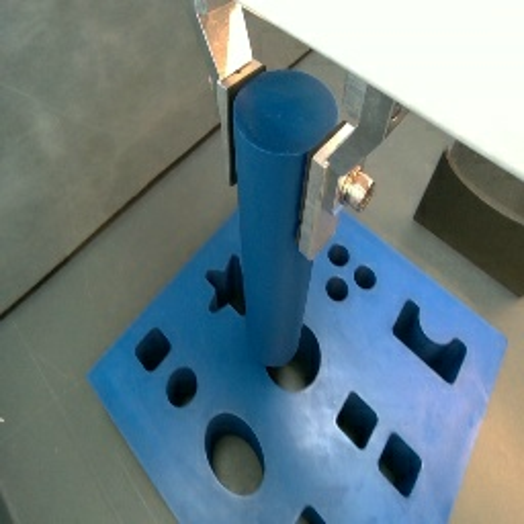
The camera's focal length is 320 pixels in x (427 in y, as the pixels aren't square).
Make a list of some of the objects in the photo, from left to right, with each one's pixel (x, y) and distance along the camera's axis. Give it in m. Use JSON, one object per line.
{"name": "blue board with holes", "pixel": [400, 373], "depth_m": 0.237}
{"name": "dark gray block", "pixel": [475, 207], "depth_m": 0.312}

